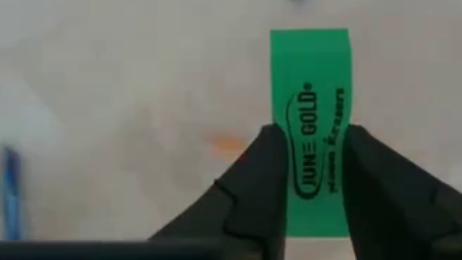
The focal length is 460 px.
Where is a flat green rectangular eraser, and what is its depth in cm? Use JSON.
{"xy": [311, 117], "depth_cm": 10.7}
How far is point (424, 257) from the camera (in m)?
0.060
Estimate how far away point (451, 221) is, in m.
0.062
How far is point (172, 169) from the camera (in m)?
0.251
